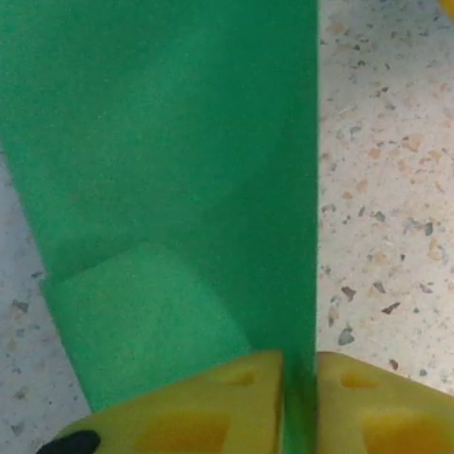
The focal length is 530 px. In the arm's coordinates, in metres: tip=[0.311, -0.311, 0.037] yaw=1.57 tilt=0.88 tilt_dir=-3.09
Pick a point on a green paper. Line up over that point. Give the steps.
Green paper: pixel (145, 57)
Where the gripper would land: (304, 387)
Gap right in the picture ≈ -0.043 m
Gap up in the picture ≈ 0.086 m
Picture right, in the arm's axes = (cos(yaw), sin(yaw)) = (cos(1.57), sin(1.57)) = (0.001, 1.000)
Picture up, in the arm's axes = (-sin(yaw), cos(yaw)) = (-1.000, 0.001)
Move = gap right × picture right + gap up × picture up = -0.043 × (0.001, 1.000) + 0.086 × (-1.000, 0.001) = (-0.086, -0.043) m
Goal = tip + move = (0.311, -0.311) + (-0.086, -0.043) = (0.225, -0.354) m
Distance to move = √((-0.086)² + (-0.043)²) = 0.096 m
Lined up already (within 0.02 m)? 0.096 ≥ 0.02, so no
